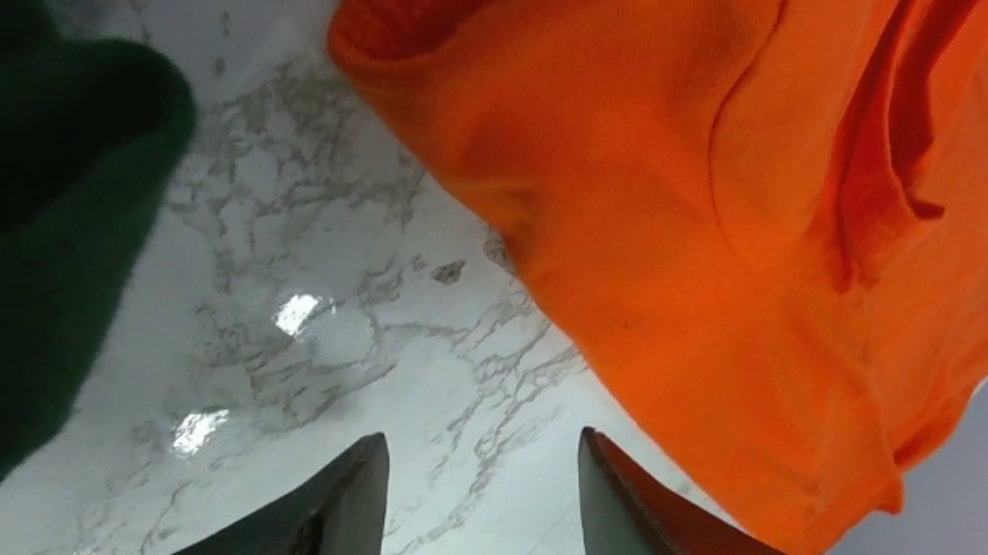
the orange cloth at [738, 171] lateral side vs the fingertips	right
